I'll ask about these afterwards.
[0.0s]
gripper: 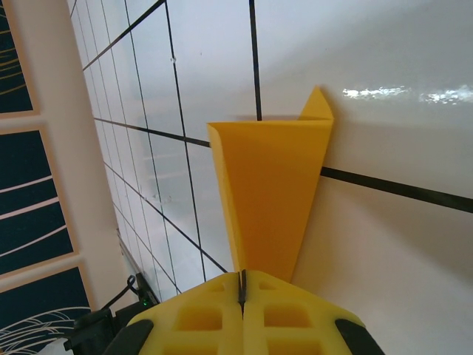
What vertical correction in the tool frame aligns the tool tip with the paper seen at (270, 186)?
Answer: Up: 20 millimeters
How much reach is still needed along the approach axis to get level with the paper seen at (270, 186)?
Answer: 32 millimeters
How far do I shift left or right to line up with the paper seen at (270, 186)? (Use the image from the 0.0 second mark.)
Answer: Right: 11 millimeters
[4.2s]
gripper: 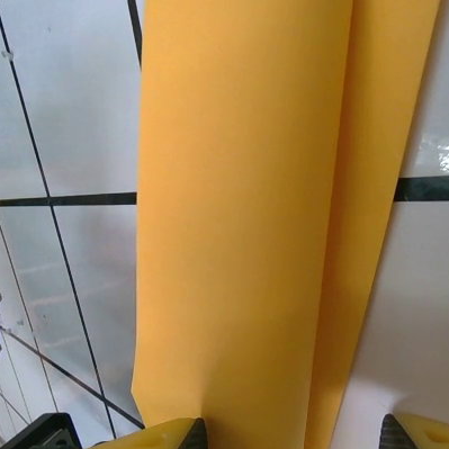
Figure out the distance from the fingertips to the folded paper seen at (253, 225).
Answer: 47 millimeters
